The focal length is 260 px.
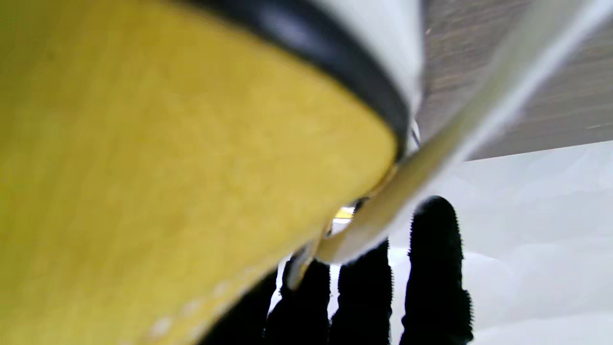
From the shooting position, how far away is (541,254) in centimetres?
24.5

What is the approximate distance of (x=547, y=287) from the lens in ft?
0.789

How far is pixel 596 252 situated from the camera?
235mm

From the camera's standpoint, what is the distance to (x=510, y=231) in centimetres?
25.5

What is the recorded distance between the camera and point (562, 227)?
0.244m

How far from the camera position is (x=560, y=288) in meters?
0.238

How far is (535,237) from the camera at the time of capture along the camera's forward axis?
9.78 inches

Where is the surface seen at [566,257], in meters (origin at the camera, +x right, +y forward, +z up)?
(0.253, 0.240, -0.066)

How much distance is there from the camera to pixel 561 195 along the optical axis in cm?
24.7

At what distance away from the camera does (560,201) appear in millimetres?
247

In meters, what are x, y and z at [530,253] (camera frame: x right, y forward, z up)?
(0.225, 0.248, -0.064)
